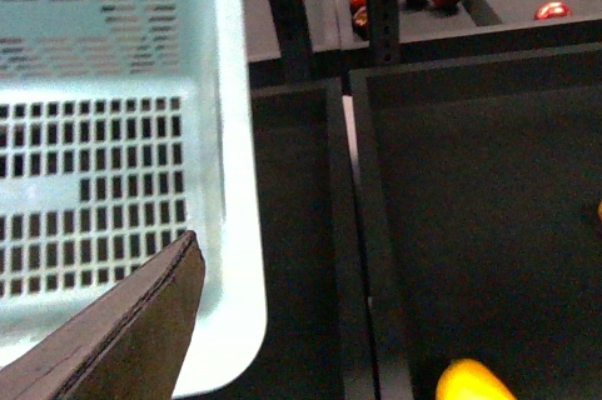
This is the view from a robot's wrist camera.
Suppose the lens faces south horizontally: is the yellow mango at (482, 396) more to the west or east of the image centre?
1: west
2: east
1
Does the basket at (94, 78) appear somewhere other than left of the photo's centre?
1: no
2: yes
1
In the camera's view, shifting the gripper which way, left or right, would widen the sideways gap to the yellow mango at (482, 396)?
1: right
2: left
2
